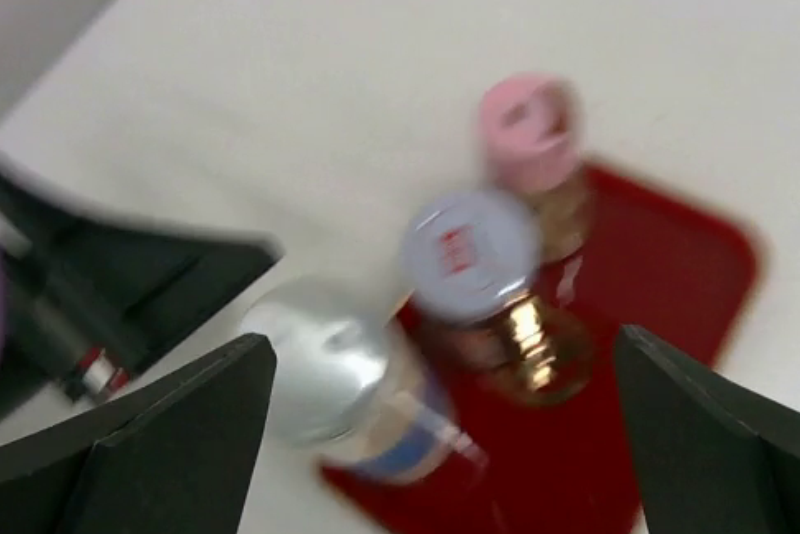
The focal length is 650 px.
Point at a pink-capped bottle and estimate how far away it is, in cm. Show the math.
Pixel: (529, 114)
Edge pixels: (490, 174), (581, 161)
Size in pixels = √((581 - 490)² + (174 - 161)²) = 92 px
Physical size ≈ 4.7 cm
Distance = focal length · physical size / size in pixels = 650 · 4.7 / 92 = 33.2 cm
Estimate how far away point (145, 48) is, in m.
0.53
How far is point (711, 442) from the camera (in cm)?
9.2
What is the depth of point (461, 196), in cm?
30.6
